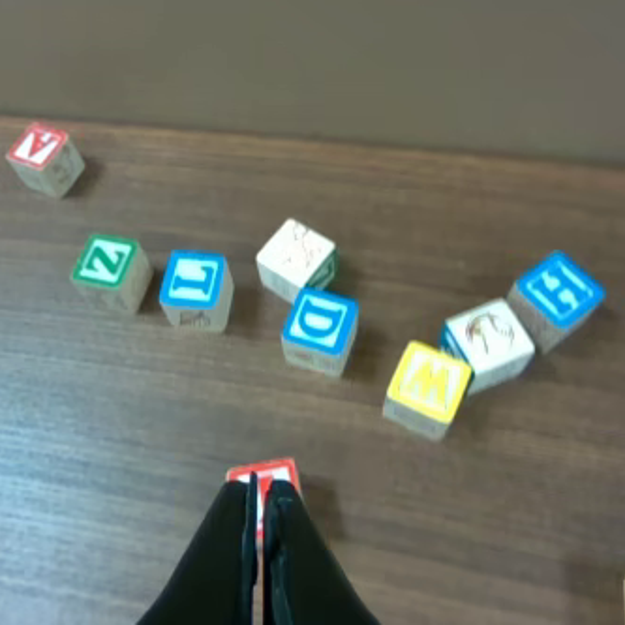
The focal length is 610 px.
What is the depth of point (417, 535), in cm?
26.9
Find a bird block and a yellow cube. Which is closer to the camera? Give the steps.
Bird block: pixel (196, 288), depth ≈ 31.0 cm
Yellow cube: pixel (428, 383), depth ≈ 27.1 cm
Depths: 27.1 < 31.0
Answer: yellow cube
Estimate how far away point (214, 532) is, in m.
0.074
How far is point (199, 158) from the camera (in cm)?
39.3
